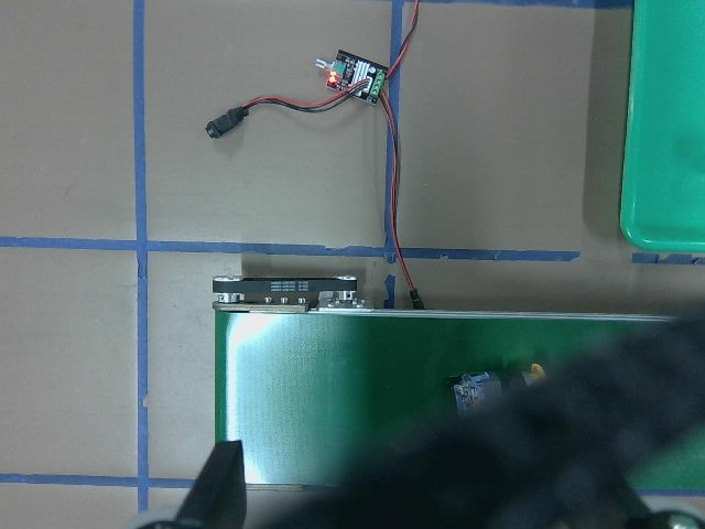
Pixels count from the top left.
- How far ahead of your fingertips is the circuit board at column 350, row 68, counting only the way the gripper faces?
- 33.9 centimeters.
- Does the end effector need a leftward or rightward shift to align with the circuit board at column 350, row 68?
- Left.
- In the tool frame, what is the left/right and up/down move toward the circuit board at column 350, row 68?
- 1.9 centimeters left; 20.4 centimeters up.
